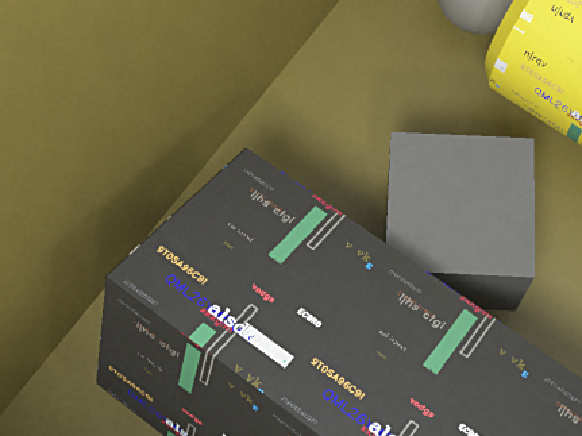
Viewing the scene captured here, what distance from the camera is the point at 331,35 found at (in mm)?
469

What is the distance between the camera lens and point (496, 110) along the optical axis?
0.454 m

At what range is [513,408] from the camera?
344 millimetres

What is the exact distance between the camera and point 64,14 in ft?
0.959

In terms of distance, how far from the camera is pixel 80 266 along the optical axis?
407mm

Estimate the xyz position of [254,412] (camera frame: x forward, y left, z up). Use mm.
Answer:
(342, 11, -60)

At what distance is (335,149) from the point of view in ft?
1.487

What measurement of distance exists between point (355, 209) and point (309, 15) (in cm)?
8.3

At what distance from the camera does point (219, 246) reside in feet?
1.180

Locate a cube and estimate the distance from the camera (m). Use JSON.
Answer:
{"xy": [465, 212], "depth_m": 0.387}

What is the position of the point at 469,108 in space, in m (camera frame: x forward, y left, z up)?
(0.455, -0.074, 0.045)

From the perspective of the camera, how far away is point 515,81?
411mm
